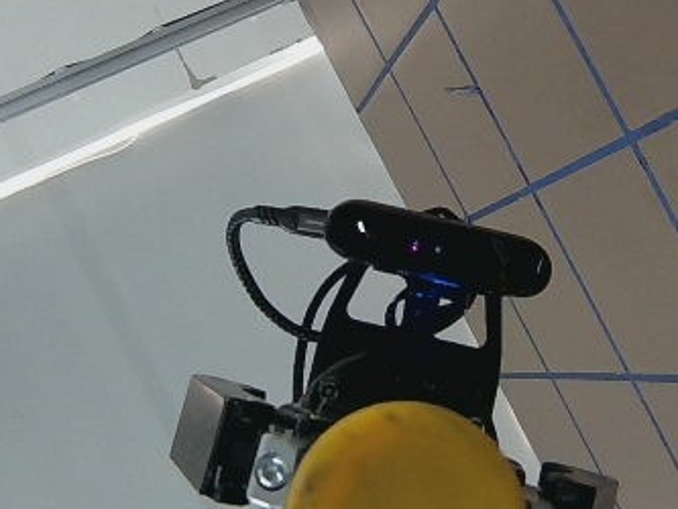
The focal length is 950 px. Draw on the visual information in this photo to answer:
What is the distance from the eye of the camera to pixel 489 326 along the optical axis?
0.351m

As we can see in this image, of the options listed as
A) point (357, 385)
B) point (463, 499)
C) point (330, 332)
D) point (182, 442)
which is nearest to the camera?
point (463, 499)

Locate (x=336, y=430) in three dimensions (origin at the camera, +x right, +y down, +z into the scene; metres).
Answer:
(0.000, 0.034, 0.186)

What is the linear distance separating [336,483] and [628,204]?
29.71 inches

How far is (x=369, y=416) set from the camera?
18.7cm

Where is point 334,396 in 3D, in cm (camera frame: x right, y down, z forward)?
(-0.1, 4.6, 30.9)

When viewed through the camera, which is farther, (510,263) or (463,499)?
(510,263)

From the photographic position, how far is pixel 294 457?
24.5 cm

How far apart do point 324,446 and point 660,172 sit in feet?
2.248

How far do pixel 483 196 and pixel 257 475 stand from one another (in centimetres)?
97.6

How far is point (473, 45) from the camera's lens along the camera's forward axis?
3.356 feet

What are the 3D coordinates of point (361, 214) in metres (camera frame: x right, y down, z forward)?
(0.008, -0.015, 0.350)

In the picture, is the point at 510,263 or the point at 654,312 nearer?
the point at 510,263

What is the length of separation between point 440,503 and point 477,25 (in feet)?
2.858

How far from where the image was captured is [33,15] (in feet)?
8.660

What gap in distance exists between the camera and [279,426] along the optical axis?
260 millimetres

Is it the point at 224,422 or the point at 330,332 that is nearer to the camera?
the point at 224,422

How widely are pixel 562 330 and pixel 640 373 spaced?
0.515 ft

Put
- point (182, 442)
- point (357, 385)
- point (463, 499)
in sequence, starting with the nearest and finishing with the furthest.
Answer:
point (463, 499), point (182, 442), point (357, 385)

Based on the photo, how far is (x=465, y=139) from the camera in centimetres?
116.5

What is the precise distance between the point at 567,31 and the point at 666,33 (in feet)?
0.458

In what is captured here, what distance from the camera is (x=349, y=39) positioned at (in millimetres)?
1405

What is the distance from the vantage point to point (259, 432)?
260mm
